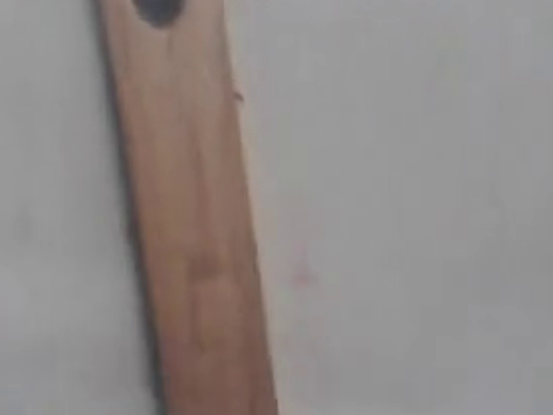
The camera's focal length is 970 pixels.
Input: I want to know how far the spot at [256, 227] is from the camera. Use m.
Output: 0.152 meters
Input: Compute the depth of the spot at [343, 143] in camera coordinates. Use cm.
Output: 15.2 centimeters
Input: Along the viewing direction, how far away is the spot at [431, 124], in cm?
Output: 15.2 centimeters
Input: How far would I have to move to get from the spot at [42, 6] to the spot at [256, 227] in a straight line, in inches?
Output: 1.8 inches
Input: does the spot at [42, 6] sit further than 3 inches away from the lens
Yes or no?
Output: Yes
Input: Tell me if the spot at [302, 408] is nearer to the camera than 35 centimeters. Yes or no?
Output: Yes
